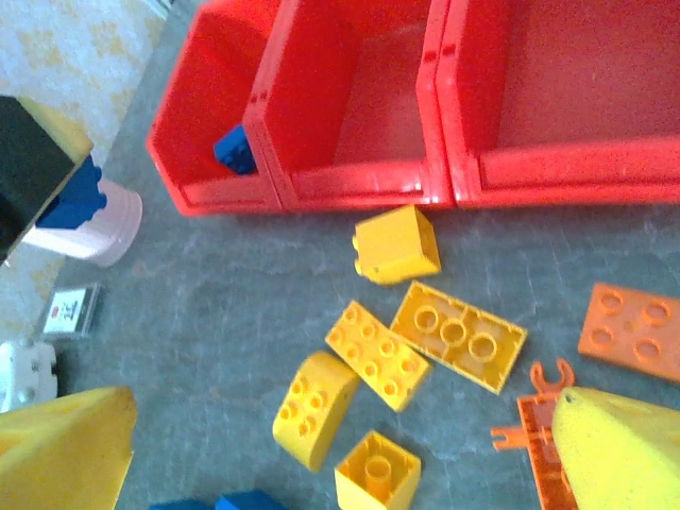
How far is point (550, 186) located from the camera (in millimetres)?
196

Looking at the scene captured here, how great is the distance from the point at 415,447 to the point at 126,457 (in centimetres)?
16.7

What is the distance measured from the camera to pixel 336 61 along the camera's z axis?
1.042ft

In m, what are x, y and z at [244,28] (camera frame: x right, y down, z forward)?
(-0.087, -0.196, 0.361)

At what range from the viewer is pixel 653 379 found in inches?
7.02

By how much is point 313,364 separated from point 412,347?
6.1 cm

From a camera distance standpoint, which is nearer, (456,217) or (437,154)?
(437,154)

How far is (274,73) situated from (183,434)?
0.875ft

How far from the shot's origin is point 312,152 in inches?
11.76

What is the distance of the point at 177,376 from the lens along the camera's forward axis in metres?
0.335

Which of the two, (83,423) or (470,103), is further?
(470,103)

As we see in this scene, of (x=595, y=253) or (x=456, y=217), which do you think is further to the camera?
(x=456, y=217)

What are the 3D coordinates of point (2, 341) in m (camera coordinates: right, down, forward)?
(-0.434, 0.114, 0.522)

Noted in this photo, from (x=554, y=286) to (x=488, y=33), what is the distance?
0.145 metres

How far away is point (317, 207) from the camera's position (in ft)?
0.902

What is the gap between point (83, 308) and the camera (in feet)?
1.400

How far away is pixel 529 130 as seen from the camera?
0.809ft
